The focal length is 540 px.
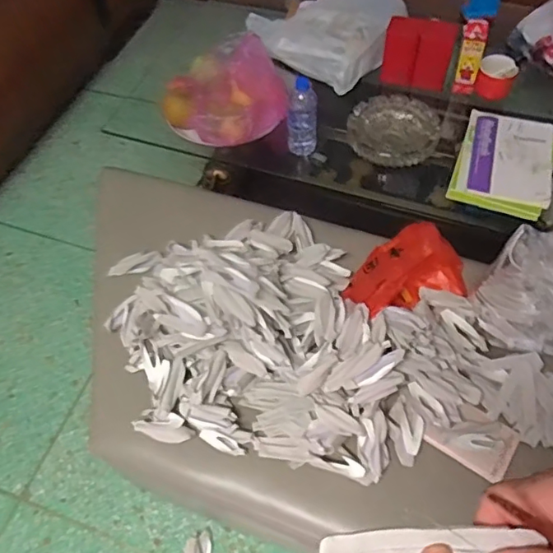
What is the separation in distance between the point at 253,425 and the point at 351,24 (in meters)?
1.190

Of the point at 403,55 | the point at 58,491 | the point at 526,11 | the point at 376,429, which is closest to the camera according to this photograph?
the point at 376,429

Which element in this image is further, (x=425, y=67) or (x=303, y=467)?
(x=425, y=67)

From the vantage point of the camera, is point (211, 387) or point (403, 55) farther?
point (403, 55)

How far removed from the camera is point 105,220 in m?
1.400

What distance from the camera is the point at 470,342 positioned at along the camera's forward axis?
1.044 metres

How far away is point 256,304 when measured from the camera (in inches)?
37.90

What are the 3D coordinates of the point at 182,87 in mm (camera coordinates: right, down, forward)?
(-247, -494, 1424)

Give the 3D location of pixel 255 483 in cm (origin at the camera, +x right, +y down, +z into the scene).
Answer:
(-3.8, 37.3, 98.1)

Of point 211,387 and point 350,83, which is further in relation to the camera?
point 350,83

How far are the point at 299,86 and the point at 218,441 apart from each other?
775 mm

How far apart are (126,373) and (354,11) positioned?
49.85 inches

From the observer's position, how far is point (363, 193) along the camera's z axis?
6.199 ft

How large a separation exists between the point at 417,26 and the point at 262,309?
37.22 inches

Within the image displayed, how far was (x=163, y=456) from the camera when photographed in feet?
3.455

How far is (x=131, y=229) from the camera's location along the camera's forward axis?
1419 millimetres

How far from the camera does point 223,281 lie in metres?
0.958

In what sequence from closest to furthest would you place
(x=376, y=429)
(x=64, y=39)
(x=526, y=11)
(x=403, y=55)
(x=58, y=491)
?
(x=376, y=429) → (x=58, y=491) → (x=403, y=55) → (x=526, y=11) → (x=64, y=39)

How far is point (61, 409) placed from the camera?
146.6 centimetres

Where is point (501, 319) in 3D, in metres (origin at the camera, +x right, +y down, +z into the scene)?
(0.425, 0.082, 1.026)

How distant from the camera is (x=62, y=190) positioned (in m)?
2.012

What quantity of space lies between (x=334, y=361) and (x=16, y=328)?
3.465 feet

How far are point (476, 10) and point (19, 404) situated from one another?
1.855 metres
